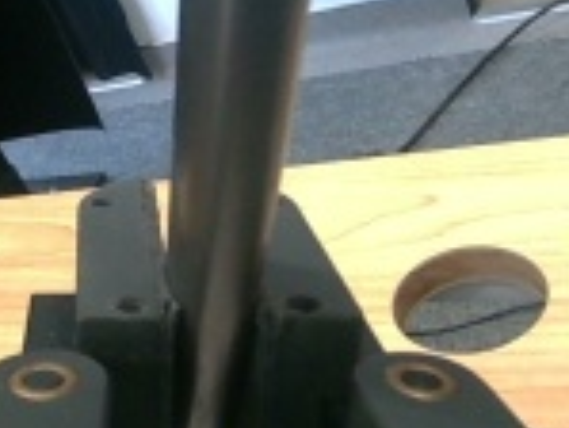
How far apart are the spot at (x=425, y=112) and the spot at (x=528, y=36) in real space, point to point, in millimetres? 238 millimetres.
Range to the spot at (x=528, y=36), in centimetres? 157.7 centimetres.
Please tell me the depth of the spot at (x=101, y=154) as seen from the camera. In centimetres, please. 176.9 centimetres.
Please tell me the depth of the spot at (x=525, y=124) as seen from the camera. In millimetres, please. 1392 millimetres.
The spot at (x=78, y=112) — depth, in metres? 1.478 metres.
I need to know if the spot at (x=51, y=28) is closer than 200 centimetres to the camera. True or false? True.
